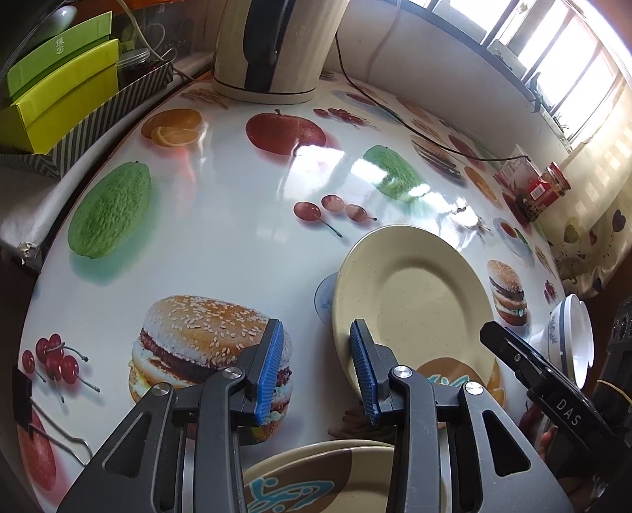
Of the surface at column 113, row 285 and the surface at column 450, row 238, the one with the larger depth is the surface at column 450, row 238.
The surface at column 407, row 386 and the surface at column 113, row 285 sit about 16.4 cm from each other.
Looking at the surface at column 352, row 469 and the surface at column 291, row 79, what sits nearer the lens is the surface at column 352, row 469.
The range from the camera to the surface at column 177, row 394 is 6.5 cm.
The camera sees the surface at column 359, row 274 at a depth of 14.6 cm.
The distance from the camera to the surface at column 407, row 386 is 6.8 cm.
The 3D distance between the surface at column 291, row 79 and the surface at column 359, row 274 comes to 23.6 cm.
